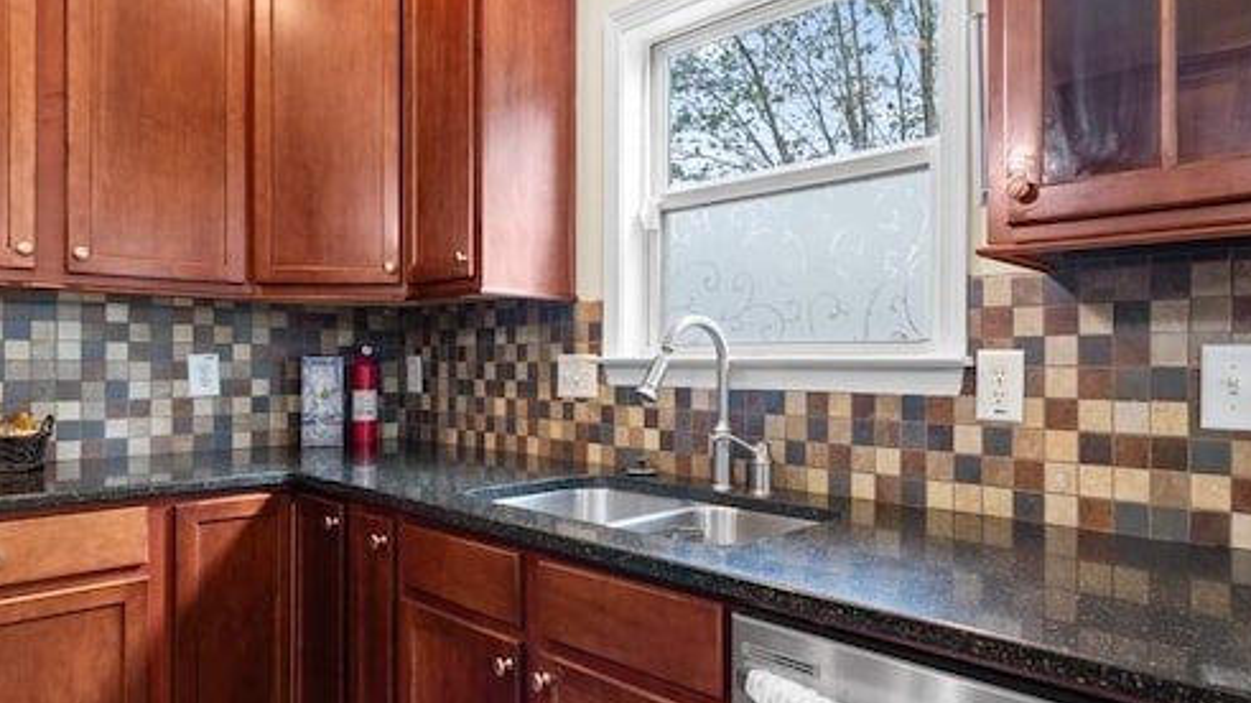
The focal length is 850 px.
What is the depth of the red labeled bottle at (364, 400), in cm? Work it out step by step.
Endpoints: (364, 345), (364, 455)
Actual size ≈ 34.8 cm
Size in pixels = 455 - 345 = 110 px
Distance = focal length · actual size / size in pixels = 850 · 34.8 / 110 = 268.9 cm
